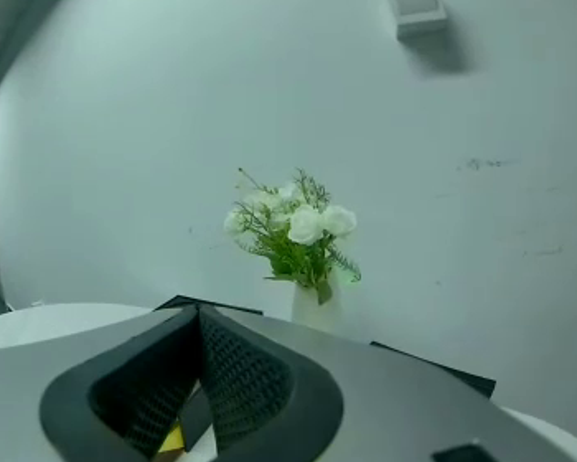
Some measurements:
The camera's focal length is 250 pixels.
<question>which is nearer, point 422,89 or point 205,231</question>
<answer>point 422,89</answer>
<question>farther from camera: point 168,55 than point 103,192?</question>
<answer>no</answer>
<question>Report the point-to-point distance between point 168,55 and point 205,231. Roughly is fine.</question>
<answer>around 467 millimetres</answer>
